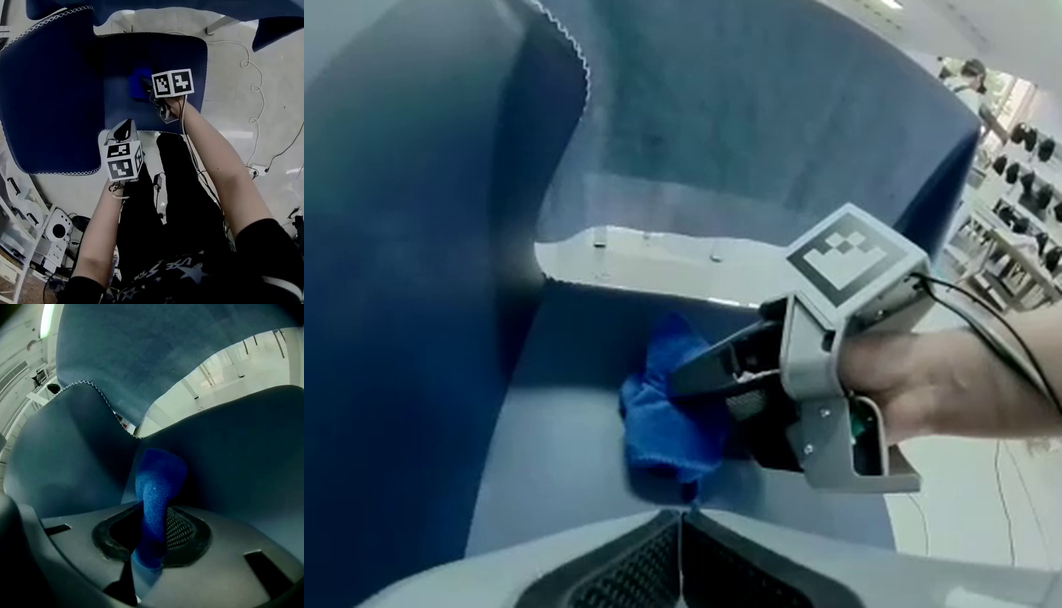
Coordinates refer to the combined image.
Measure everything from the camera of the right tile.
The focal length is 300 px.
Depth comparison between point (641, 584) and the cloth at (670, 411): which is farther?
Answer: The cloth at (670, 411).
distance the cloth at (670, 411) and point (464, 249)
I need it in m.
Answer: 0.187m.
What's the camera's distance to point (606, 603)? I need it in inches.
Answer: 2.0in.
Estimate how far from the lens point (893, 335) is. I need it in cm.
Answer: 15.2cm.
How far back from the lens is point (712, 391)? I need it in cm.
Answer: 19.2cm.
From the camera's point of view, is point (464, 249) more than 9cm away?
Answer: Yep.
